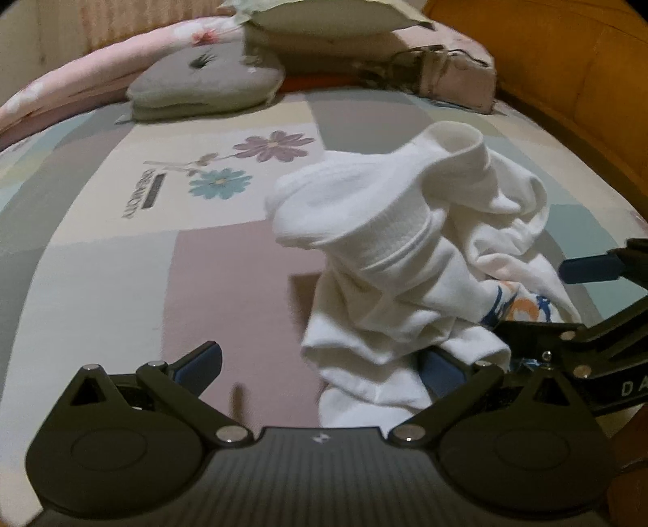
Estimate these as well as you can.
What is the distance between the camera and the surface at (x=495, y=57)? Roughly is fine.
about 31 in
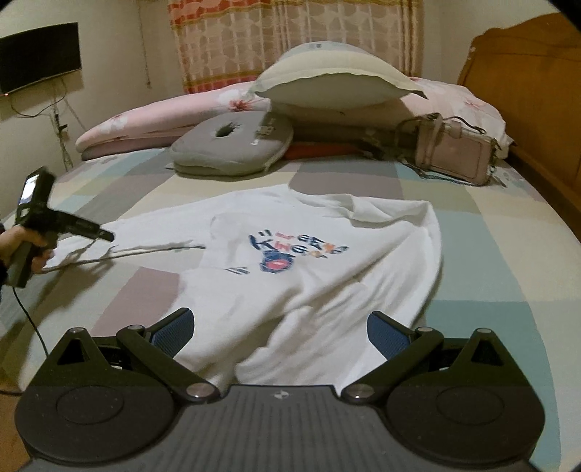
What is the distance between the camera and the surface at (x=426, y=253)? Roughly is fine.
about 13 in
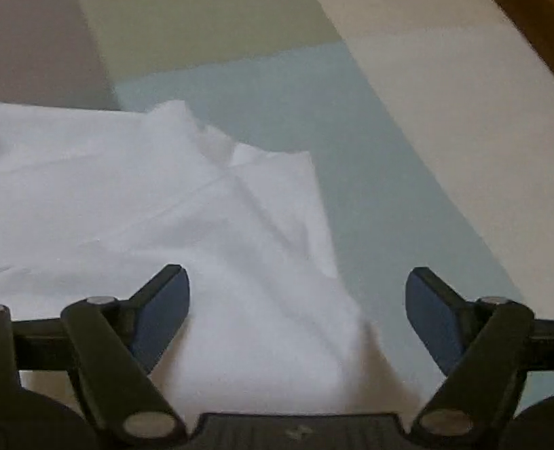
What is the distance between the camera and the surface at (x=204, y=6)? Roughly is fine.
about 11 in
